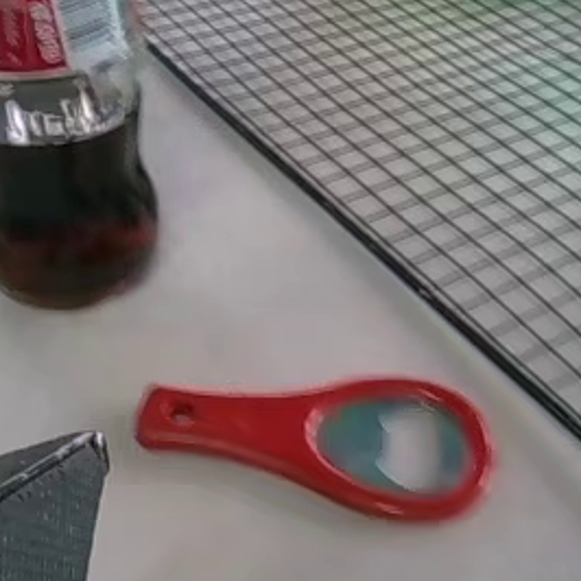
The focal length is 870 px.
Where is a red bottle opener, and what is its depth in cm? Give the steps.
Pixel: (322, 435)
Edges: (184, 449), (490, 449)
Span in pixels = 490 − 184 = 306 px
Physical span ≈ 7.9 cm
Depth = focal length × physical span / span in pixels = 870 × 7.9 / 306 = 22.5 cm
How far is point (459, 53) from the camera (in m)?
0.362
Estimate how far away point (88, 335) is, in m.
0.248
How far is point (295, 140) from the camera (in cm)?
30.8
